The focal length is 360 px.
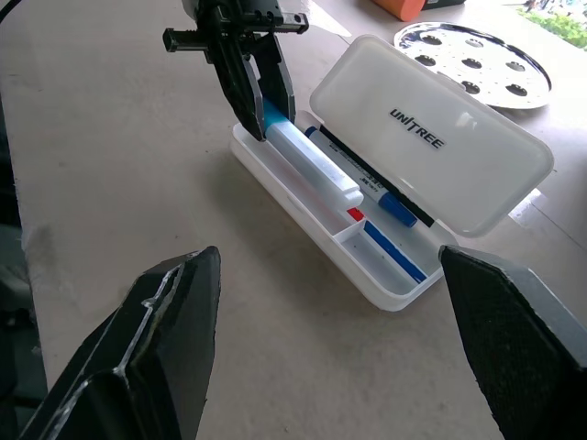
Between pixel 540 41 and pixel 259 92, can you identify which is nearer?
pixel 259 92

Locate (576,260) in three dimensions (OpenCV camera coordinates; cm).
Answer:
(22.3, 3.0, 27.7)

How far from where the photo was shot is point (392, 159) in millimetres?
288

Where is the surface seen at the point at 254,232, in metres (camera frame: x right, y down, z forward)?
(-0.025, 0.008, 0.259)

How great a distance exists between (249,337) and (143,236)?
10.3cm

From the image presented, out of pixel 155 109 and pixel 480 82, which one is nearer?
pixel 155 109

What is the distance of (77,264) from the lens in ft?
0.747

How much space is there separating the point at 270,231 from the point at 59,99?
0.770 feet

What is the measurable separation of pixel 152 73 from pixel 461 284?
36.6 cm

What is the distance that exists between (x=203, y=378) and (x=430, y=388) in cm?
17.3

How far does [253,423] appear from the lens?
185 mm

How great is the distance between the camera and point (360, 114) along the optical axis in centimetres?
30.4

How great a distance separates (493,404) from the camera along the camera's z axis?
0.076 metres

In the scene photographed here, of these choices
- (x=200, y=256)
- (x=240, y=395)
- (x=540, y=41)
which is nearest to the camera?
(x=200, y=256)

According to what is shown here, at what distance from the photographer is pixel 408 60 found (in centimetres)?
28.7

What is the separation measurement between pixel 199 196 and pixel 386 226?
14.3 centimetres

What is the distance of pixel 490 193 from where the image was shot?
0.818 feet

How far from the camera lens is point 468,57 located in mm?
452

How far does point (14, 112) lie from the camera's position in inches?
11.91

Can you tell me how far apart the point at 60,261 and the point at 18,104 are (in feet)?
0.578

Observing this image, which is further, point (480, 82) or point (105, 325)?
point (480, 82)

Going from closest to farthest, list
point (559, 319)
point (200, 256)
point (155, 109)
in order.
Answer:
point (559, 319) < point (200, 256) < point (155, 109)

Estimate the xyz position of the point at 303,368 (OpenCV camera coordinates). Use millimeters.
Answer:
(8, 84, 205)
